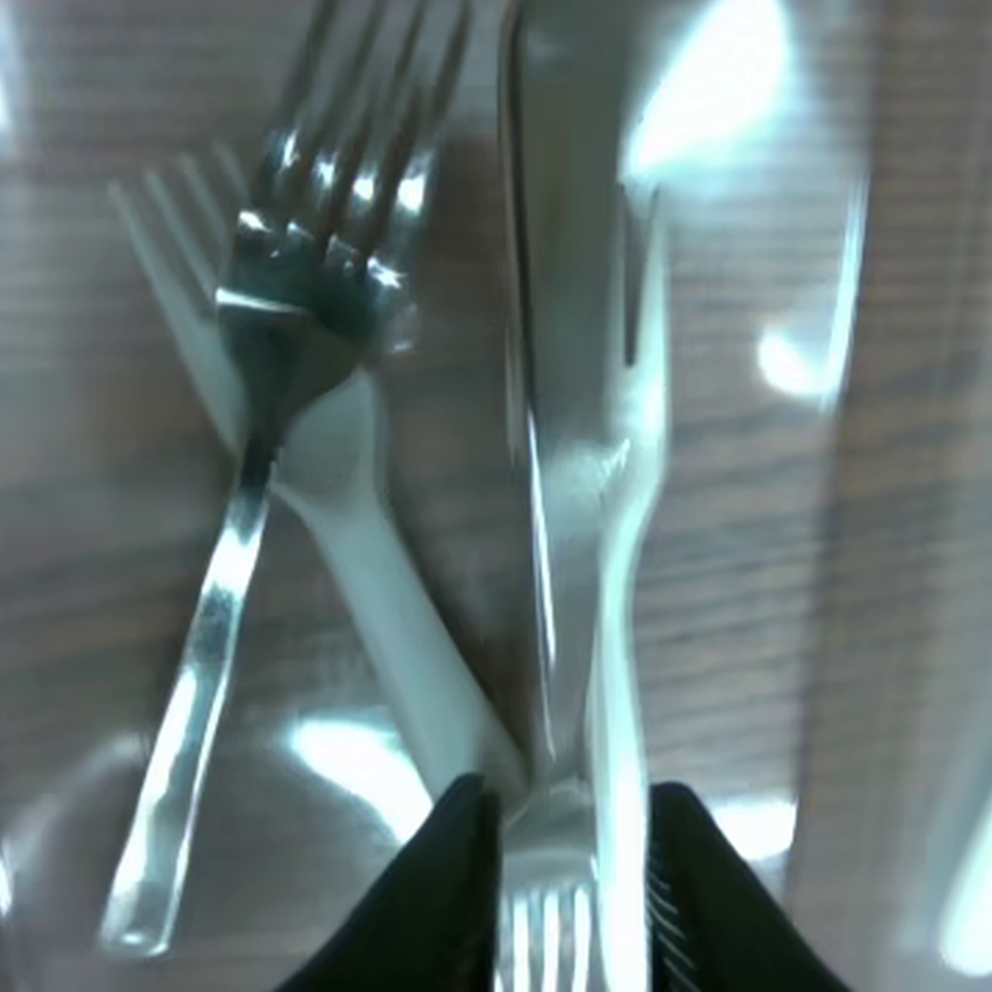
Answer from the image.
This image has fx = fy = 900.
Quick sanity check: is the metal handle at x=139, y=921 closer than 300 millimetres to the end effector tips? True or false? true
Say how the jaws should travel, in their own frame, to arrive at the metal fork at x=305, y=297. left: 45 millimetres; up: 36 millimetres; forward: 79 millimetres
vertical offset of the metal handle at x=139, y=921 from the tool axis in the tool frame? down: 87 millimetres
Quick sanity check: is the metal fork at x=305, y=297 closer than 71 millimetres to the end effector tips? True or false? false
